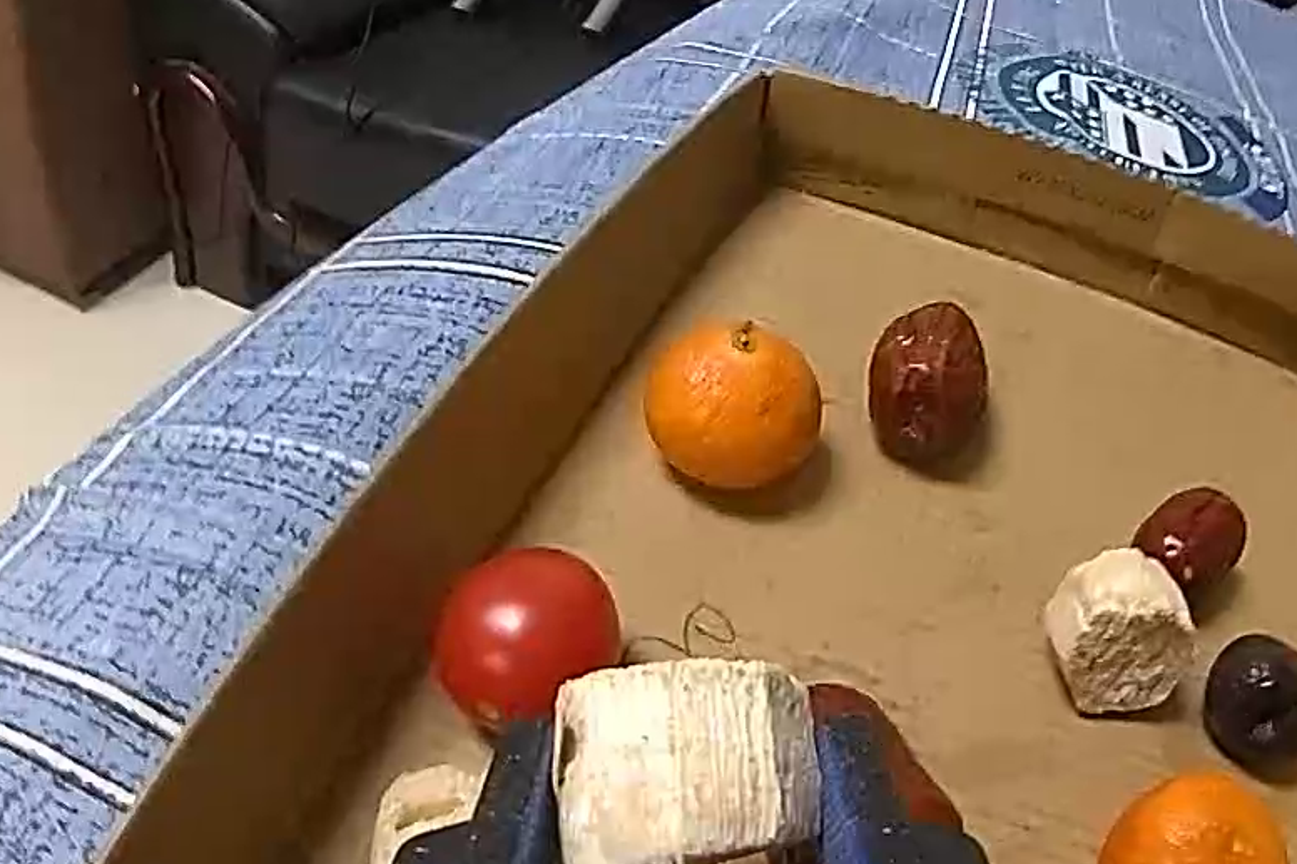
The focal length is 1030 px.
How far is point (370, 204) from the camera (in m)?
1.168
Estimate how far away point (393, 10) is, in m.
1.201
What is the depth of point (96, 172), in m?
1.274
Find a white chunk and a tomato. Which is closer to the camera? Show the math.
White chunk: at (681, 766), depth ≈ 10.3 cm
Tomato: at (523, 622), depth ≈ 15.5 cm
Depths: 10.3 < 15.5
Closer: white chunk
